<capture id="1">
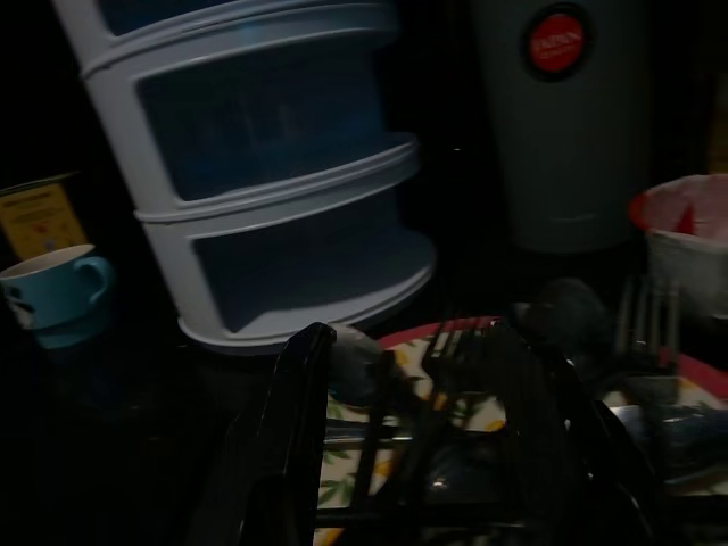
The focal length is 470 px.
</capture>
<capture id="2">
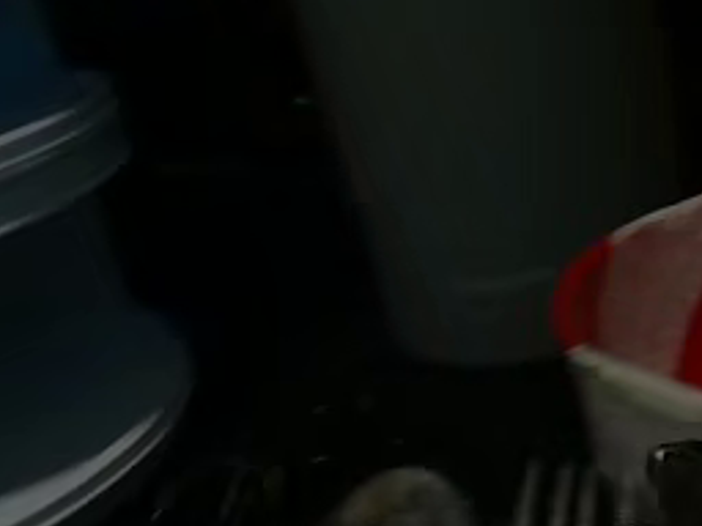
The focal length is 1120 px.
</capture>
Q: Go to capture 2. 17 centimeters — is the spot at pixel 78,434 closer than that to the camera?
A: no
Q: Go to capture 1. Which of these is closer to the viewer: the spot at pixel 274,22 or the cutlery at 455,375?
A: cutlery at 455,375
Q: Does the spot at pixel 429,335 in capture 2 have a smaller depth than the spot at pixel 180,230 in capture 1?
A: no
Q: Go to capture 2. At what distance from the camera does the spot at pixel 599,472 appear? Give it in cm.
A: 22.2
